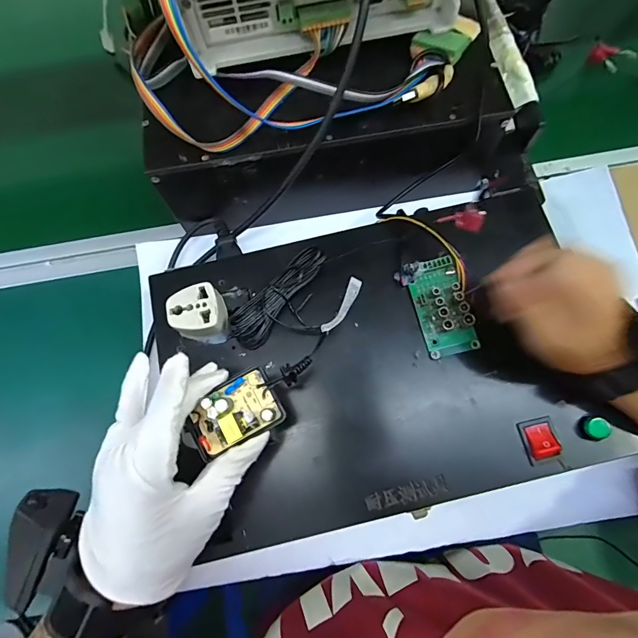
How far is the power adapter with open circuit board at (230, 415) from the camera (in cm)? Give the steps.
Endpoints: (192, 435), (274, 391)
True size ≈ 5.8 cm
Apparent size = √((274 - 192)² + (435 - 391)²) = 93 px
Focal length ≈ 400 px
Distance from the camera = focal length × true size / apparent size = 400 × 5.8 / 93 = 24.9 cm
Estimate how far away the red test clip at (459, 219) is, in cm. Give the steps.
Endpoints: (438, 218), (480, 230)
True size ≈ 3.0 cm
Apparent size = √((480 - 438)² + (230 - 218)²) = 44 px
Distance from the camera = focal length × true size / apparent size = 400 × 3.0 / 44 = 27.3 cm
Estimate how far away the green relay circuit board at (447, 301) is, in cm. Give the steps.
Endpoints: (427, 260), (456, 354)
True size ≈ 7.8 cm
Apparent size = √((456 - 427)² + (354 - 260)²) = 98 px
Distance from the camera = focal length × true size / apparent size = 400 × 7.8 / 98 = 31.8 cm
